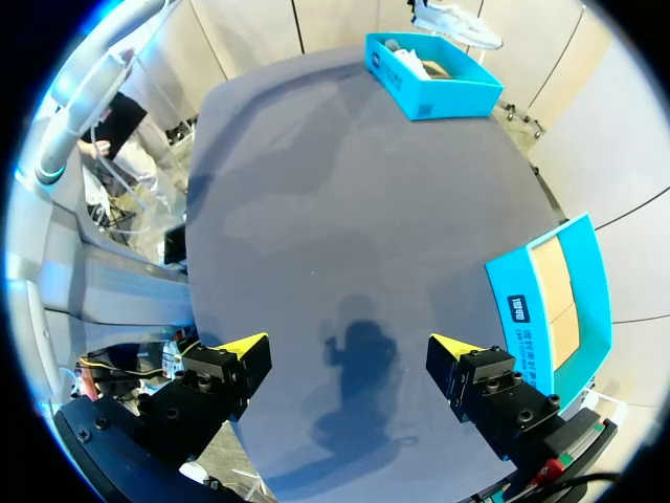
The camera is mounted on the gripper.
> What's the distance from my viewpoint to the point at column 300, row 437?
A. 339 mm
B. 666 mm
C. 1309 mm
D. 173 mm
A. 339 mm
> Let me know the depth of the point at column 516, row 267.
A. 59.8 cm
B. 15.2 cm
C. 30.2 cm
C. 30.2 cm
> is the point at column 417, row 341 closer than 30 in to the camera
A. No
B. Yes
B. Yes
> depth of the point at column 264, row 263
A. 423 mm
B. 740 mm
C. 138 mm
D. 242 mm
A. 423 mm
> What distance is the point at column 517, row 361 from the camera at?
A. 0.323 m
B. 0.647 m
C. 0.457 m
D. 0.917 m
A. 0.323 m
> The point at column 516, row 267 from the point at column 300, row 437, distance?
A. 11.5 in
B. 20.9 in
B. 20.9 in
